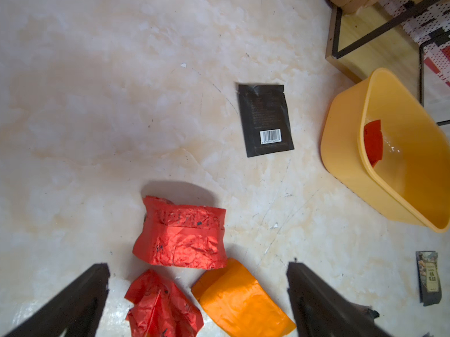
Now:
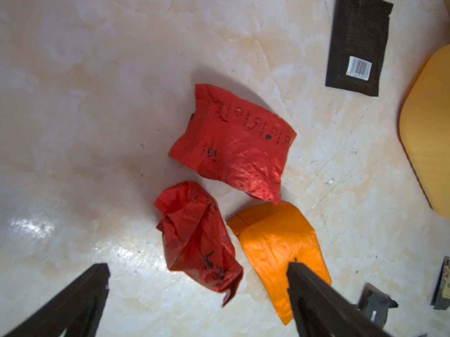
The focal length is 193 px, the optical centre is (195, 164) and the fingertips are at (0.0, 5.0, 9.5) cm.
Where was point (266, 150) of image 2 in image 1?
[200, 233]
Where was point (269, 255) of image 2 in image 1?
[226, 310]
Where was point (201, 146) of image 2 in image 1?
[151, 245]
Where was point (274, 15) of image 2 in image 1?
[192, 127]
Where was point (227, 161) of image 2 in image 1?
[172, 250]
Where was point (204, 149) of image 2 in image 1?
[153, 246]
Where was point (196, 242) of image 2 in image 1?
[155, 323]
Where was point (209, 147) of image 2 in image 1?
[156, 244]
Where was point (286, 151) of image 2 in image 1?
[218, 227]
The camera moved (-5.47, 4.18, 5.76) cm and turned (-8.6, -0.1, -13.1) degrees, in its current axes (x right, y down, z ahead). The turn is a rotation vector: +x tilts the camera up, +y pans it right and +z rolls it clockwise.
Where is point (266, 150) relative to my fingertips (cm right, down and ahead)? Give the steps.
Match in image 1: (200, 233)
Lens distortion: small
Without the rotation = (200, 233) rotated by (8.6, 0.1, 13.1) degrees = (188, 201)
Shift in x = 188 - 266 = -78 px
Pixels from centre = 188 - 195 = -7 px
Depth = (focal length * move right - pixels from centre * move ahead) / shift = (193 * (-5.47) - (-7) * 5.76) / (-78) = (-1055.71 - (-40.32)) / (-78) = -1015.39 / (-78) = 13.0 cm
Right of the camera = (x - centre x) * depth / focal length = (266 - 195) * 13.0 / 193 = 4.8 cm
Down from the camera = (y - centre y) * depth / focal length = (150 - 164) * 13.0 / 193 = -0.9 cm
Offset = (right, down, depth) - fingertips = (4.8, -0.9, 13.0) - (0.0, 5.0, 9.5) = (4.8, -5.9, 3.5) cm
Is that point where the fingertips would close? no
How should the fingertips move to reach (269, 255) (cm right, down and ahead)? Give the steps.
Match in image 1: (226, 310)
Lens distortion: small
Without the rotation = (226, 310) rotated by (8.6, 0.1, 13.1) degrees = (196, 272)
Shift in x = 196 - 269 = -73 px
Pixels from centre = 196 - 195 = 1 px
Depth = (focal length * move right - pixels from centre * move ahead) / shift = (193 * (-5.47) - 1 * 5.76) / (-73) = (-1055.71 - 5.76) / (-73) = -1061.47 / (-73) = 14.5 cm
Right of the camera ~ 5.5 cm
Down from the camera ~ 6.4 cm
Offset = (right, down, depth) - fingertips = (5.5, 6.4, 14.5) - (0.0, 5.0, 9.5) = (5.5, 1.4, 5.0) cm
Is that point where the fingertips would close? no
